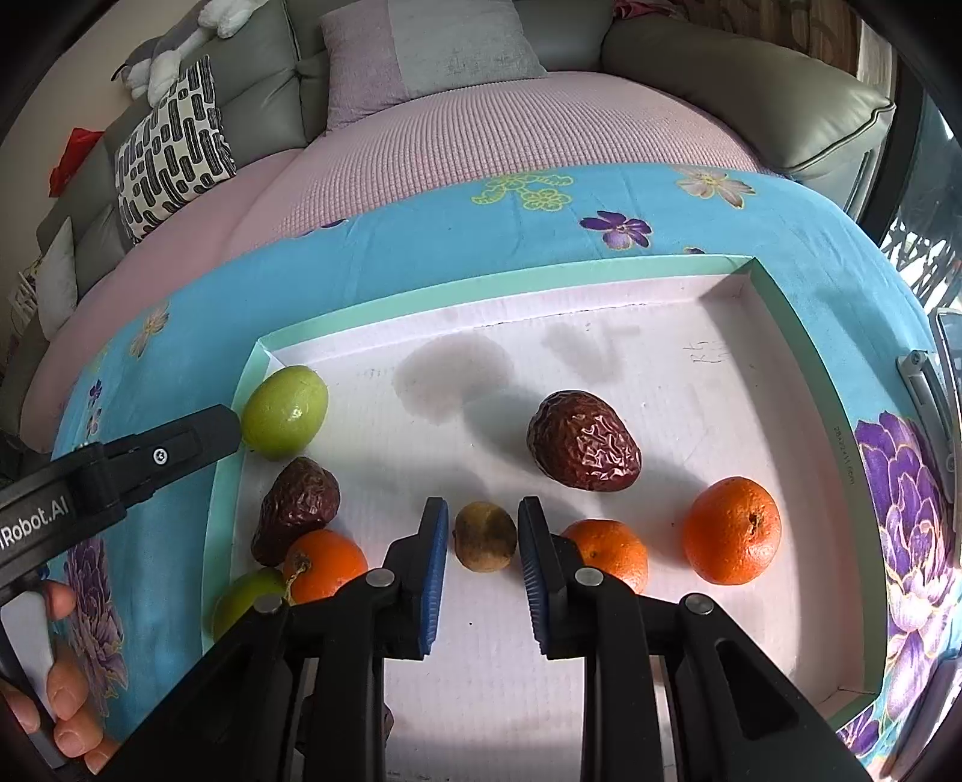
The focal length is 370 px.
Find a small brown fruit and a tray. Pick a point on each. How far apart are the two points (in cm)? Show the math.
Small brown fruit: at (579, 441), depth ≈ 12.5 cm
Tray: at (436, 378), depth ≈ 18.1 cm
Offset across the image ≈ 6.2 cm
Depth offset = 18.1 - 12.5 = 5.6 cm
Total distance = √(offset across the image² + depth offset²) = √(6.2² + 5.6²) = 8.4 cm
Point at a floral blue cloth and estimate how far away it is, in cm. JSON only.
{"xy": [175, 362], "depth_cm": 25.4}
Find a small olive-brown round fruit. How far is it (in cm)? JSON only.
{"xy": [486, 533], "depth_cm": 11.4}
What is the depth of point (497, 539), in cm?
11.4
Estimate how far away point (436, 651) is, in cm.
12.2
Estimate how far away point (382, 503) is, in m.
0.156
